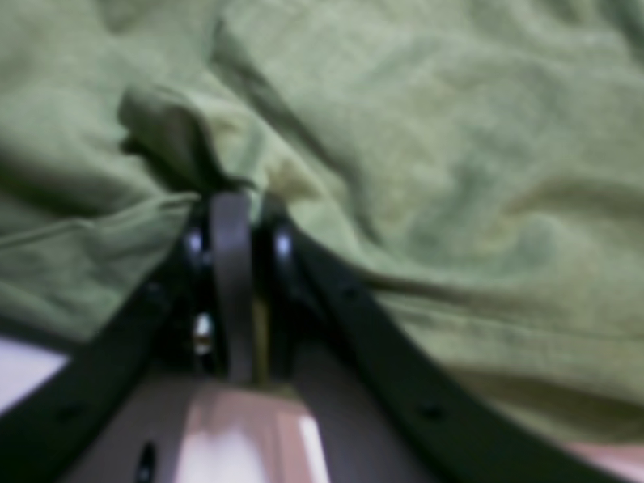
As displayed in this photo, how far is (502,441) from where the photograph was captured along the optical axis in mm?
56

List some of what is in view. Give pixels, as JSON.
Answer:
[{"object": "t-shirt", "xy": [462, 172]}]

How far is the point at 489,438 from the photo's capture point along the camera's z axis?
0.185 ft

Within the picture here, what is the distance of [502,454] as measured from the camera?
5.4 centimetres

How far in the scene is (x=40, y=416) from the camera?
5.1cm

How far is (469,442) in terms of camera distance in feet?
0.18

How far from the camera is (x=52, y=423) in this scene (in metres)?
0.05

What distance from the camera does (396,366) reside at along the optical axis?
0.218 feet

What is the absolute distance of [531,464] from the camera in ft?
0.17
